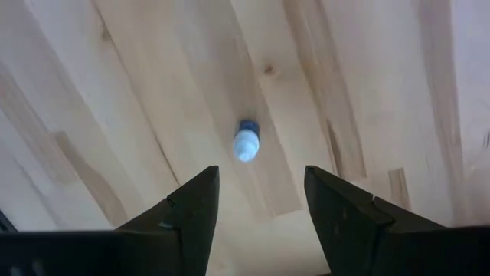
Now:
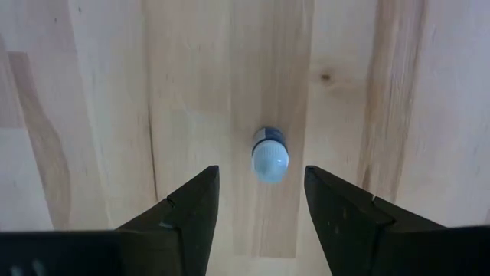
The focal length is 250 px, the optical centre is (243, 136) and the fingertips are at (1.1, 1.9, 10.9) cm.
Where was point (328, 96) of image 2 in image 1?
[277, 84]
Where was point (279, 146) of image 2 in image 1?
[250, 132]
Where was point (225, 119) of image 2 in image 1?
[208, 121]
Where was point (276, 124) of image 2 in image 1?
[247, 114]
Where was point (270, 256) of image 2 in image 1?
[283, 213]
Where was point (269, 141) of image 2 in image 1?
[243, 130]
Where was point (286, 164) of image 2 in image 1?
[259, 144]
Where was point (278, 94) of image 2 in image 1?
[239, 93]
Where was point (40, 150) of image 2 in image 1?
[93, 189]
